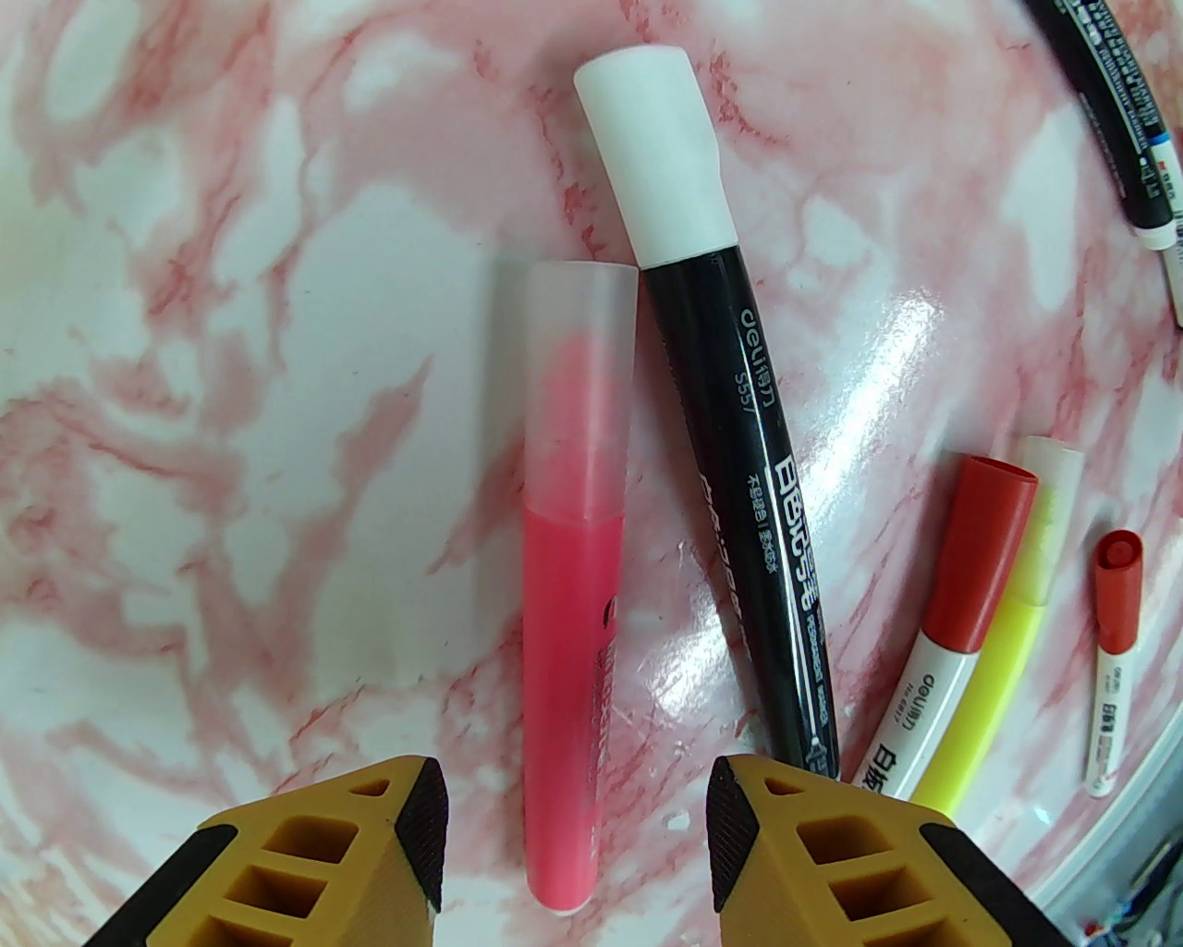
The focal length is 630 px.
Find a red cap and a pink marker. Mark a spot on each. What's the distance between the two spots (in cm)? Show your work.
Red cap: at (995, 495), depth ≈ 9.7 cm
Pink marker: at (580, 307), depth ≈ 8.3 cm
Gap in the image plane ≈ 8.3 cm
Depth gap = 9.7 - 8.3 = 1.4 cm
Distance = sqrt(gap in the image plane^2 + depth gap^2) = sqrt(8.3^2 + 1.4^2) = 8.4 cm
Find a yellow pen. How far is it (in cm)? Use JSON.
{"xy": [1057, 465], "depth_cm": 10.1}
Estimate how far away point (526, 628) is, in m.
0.098
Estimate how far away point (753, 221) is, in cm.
9.1
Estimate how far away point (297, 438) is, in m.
0.092
